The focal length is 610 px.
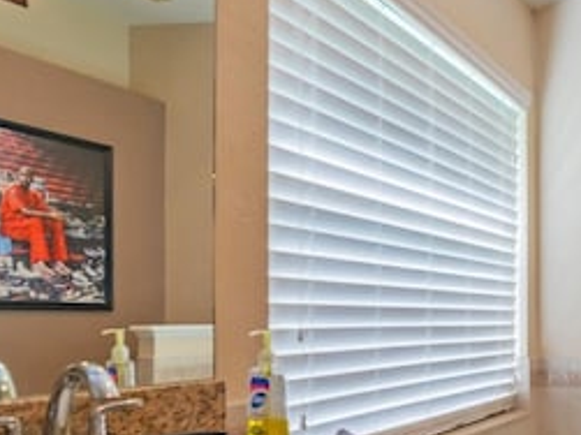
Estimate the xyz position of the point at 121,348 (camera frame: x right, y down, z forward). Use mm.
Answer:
(-270, 229, 1127)

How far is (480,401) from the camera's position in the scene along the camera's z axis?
208 centimetres

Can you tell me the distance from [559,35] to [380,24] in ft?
3.73

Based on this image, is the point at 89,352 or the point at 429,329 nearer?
the point at 89,352

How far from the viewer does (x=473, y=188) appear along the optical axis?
7.06ft

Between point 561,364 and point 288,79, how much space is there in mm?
1614

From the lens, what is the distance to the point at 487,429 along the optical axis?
1990 millimetres

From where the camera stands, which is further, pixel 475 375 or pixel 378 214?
pixel 475 375

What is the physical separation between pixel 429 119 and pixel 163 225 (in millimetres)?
1067

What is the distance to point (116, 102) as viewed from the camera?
1.19 metres

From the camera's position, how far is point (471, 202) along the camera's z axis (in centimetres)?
213

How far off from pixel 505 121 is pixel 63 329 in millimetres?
1883

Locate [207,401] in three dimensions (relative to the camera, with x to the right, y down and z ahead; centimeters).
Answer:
(-15, 35, 119)

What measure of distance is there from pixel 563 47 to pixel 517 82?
31 centimetres

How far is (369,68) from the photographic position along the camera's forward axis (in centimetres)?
175

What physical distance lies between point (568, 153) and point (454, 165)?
0.68 meters

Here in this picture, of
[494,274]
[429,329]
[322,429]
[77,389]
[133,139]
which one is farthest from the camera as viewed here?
[494,274]

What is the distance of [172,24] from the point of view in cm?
128

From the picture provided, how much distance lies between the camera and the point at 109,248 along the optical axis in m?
1.14

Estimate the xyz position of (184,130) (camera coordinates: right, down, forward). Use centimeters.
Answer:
(-17, -15, 126)

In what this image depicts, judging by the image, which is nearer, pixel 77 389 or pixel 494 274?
pixel 77 389

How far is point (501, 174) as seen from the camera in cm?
233

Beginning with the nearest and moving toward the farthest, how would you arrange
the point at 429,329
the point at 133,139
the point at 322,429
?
the point at 133,139 < the point at 322,429 < the point at 429,329
